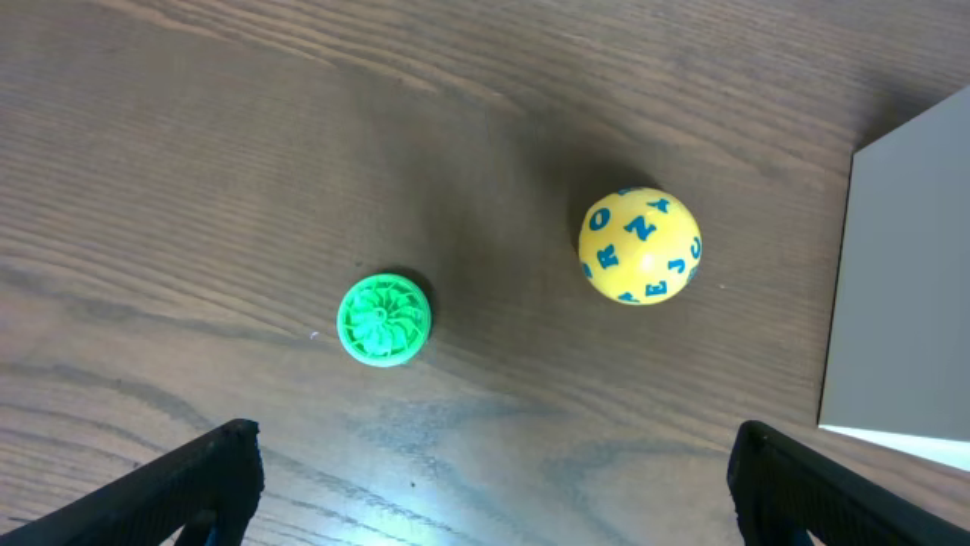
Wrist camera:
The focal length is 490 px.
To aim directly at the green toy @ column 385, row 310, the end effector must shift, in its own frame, down.
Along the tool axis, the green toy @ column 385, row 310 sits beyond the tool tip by 6.5in.
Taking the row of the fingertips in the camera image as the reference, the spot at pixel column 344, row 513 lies below it.
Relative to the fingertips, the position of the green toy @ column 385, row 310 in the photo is higher.
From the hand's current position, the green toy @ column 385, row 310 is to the left.
